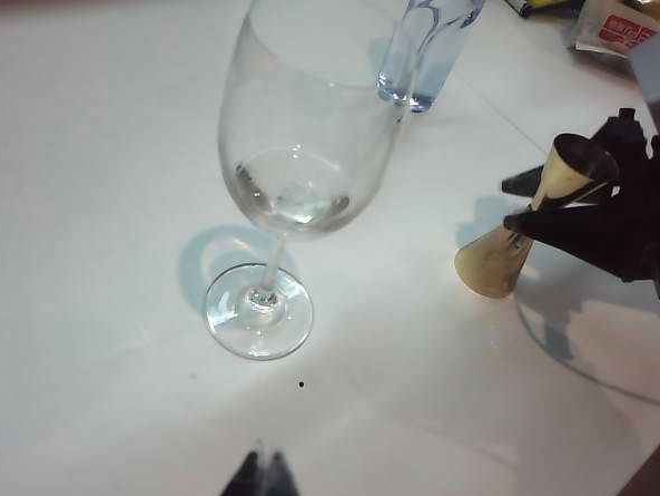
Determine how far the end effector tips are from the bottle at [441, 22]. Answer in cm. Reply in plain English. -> Straight-line range from the fingertips to the bottle at [441, 22]: 44.3 cm.
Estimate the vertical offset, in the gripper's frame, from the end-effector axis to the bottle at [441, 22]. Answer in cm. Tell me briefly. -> Shift 5.2 cm up.
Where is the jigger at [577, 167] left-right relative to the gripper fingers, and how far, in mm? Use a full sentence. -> The lateral shift required before the jaws line up with the jigger at [577, 167] is 172 mm right.
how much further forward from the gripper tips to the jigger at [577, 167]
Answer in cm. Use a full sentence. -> The approach depth from the fingertips to the jigger at [577, 167] is about 24.5 cm.
